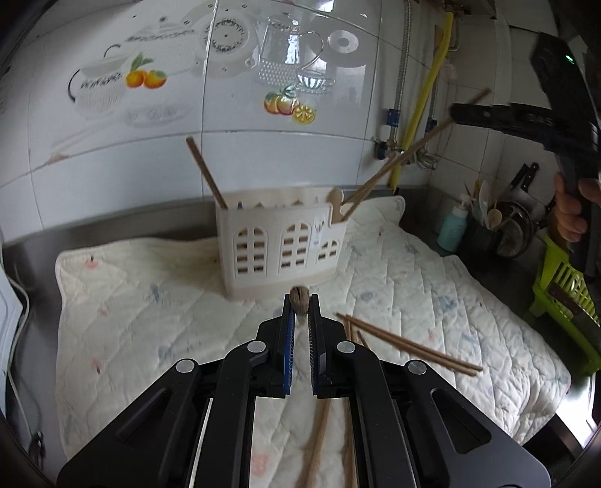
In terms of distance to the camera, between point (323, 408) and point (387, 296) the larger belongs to point (387, 296).
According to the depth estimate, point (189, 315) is 11.1 in from the camera.
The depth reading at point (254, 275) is 12.3 in.
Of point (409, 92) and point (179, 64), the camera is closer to point (179, 64).
